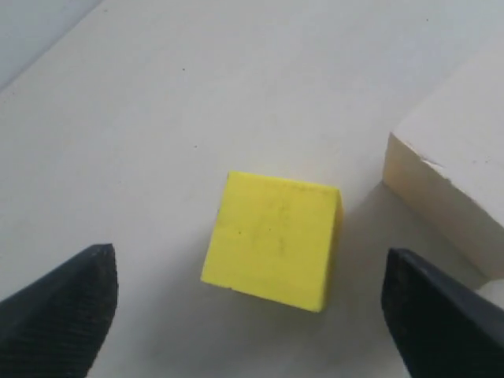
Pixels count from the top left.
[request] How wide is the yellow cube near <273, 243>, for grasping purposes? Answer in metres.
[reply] 0.060
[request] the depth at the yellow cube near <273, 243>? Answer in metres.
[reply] 0.189
